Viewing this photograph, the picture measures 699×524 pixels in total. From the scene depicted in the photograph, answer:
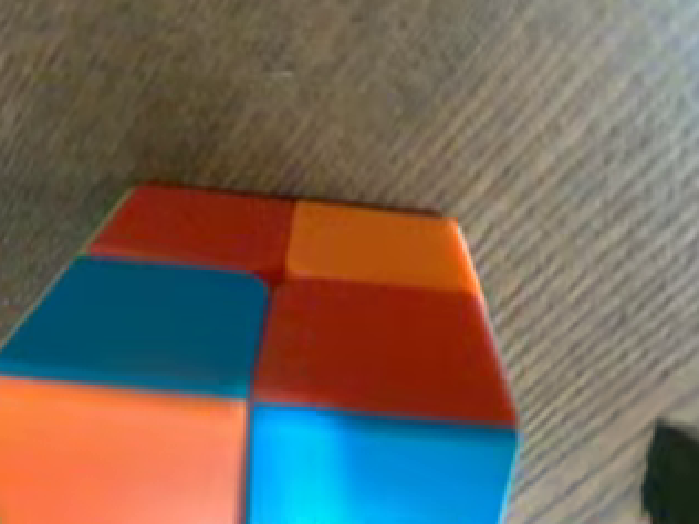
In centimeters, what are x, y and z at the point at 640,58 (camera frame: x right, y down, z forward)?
(4.0, -2.8, 10.0)

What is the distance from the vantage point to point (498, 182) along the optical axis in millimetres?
108

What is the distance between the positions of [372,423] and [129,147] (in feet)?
0.206

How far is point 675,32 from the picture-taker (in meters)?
0.099

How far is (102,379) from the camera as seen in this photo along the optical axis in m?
0.064

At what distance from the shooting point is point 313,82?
4.00 inches

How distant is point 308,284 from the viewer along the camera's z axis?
0.274 feet

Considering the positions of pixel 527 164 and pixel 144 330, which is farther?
pixel 527 164

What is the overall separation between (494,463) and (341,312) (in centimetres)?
2.3

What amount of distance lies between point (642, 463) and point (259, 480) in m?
0.090

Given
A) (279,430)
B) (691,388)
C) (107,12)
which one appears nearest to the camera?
(279,430)

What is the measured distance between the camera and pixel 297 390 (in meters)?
0.065

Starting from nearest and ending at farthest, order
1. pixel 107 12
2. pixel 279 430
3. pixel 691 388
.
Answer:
pixel 279 430 < pixel 107 12 < pixel 691 388

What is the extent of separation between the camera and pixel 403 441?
0.064 m

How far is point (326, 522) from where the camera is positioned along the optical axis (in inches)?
2.72

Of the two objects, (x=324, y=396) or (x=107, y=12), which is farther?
(x=107, y=12)

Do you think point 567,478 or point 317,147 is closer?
point 317,147

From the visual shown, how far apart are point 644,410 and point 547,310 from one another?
0.027 m

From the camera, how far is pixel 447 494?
0.067m

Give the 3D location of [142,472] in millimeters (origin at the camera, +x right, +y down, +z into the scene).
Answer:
(-19, 19, 67)

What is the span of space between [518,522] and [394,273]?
7.3 centimetres

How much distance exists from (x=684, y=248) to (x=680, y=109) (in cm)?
2.2

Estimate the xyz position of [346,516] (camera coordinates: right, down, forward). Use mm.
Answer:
(0, 23, 69)
